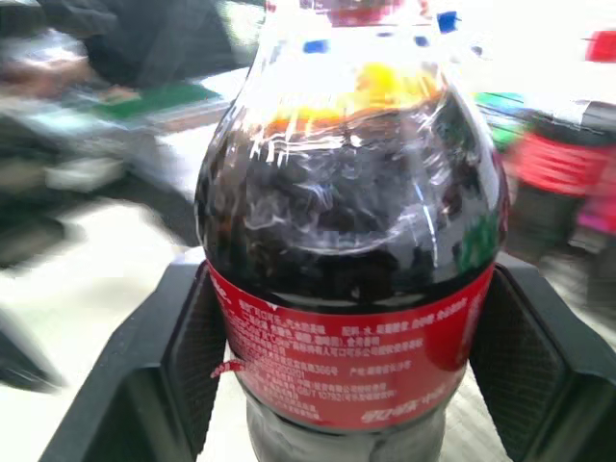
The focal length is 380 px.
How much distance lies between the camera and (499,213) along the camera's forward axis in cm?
6.0

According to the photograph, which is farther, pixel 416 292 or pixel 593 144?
pixel 593 144

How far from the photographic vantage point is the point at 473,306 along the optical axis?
0.061m

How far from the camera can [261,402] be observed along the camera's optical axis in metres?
0.072

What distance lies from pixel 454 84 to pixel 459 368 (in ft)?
0.164

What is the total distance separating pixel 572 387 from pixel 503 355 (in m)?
0.013

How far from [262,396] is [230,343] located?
0.037 ft

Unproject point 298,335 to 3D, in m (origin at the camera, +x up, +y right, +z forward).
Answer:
(-0.016, -0.001, 0.057)

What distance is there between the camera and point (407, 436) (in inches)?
2.78

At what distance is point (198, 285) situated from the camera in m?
0.069

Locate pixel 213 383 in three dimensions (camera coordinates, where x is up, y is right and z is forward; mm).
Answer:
(-28, -17, 69)

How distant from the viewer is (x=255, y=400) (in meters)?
0.074

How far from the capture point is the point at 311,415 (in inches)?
2.57

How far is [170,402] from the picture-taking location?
5.8cm

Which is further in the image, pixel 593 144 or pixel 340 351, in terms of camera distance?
pixel 593 144

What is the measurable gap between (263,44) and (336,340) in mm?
49

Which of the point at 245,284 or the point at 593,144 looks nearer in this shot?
the point at 245,284

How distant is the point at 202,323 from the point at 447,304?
0.041m

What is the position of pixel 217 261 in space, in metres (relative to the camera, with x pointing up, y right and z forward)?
(-0.005, -0.014, 0.062)

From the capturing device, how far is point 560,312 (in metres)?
0.062
